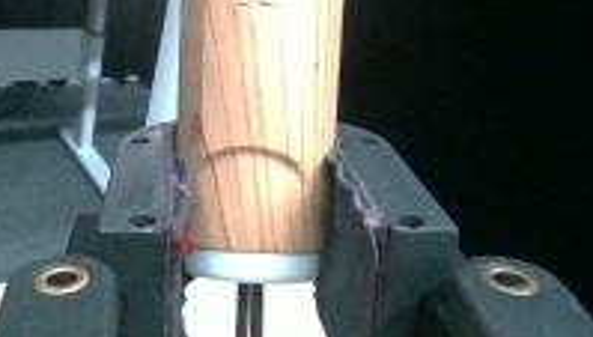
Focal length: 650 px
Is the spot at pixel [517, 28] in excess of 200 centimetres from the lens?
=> nope
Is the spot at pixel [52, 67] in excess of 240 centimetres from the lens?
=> nope
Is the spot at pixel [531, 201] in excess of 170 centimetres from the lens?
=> nope
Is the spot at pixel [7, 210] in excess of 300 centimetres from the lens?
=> nope
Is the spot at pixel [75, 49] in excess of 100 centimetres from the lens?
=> yep
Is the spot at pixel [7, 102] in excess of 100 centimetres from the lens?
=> yep
